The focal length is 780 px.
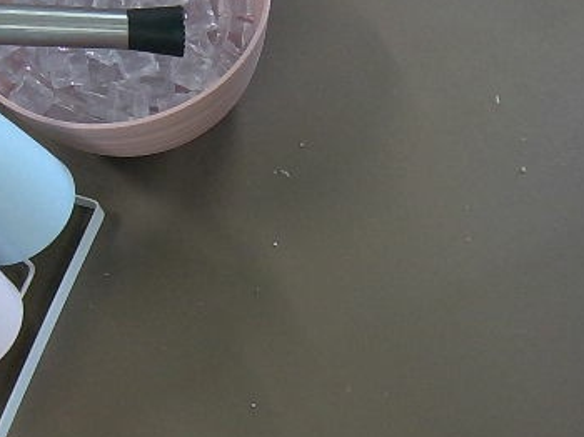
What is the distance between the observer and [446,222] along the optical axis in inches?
20.49

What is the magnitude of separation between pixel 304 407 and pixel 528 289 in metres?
0.164

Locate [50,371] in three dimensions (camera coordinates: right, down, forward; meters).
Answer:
(-0.153, 0.097, 0.495)

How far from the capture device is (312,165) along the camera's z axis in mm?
544

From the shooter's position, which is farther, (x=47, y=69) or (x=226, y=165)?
(x=226, y=165)

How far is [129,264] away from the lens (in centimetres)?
52.3

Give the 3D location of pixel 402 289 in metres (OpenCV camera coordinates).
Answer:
(0.073, 0.046, 0.503)

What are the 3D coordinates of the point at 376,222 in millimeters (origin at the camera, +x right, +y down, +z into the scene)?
(57, 3, 524)

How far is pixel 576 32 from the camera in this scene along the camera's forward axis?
573mm

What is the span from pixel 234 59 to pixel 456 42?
0.171 meters

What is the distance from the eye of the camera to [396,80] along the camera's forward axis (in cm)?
56.8

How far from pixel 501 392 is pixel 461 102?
0.210 m

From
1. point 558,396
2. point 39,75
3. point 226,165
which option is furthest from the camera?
point 226,165

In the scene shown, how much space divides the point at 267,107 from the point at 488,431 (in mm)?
271

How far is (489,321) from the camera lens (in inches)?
19.27

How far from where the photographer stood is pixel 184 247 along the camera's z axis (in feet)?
1.725

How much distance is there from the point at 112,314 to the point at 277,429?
0.133 meters

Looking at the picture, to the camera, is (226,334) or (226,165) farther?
(226,165)

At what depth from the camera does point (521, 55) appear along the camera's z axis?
0.569 metres

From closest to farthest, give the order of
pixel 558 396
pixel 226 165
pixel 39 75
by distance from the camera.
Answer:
pixel 558 396 < pixel 39 75 < pixel 226 165

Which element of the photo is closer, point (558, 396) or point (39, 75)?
point (558, 396)

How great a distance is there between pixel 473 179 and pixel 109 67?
0.252 metres

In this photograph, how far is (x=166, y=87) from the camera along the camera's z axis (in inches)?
20.19
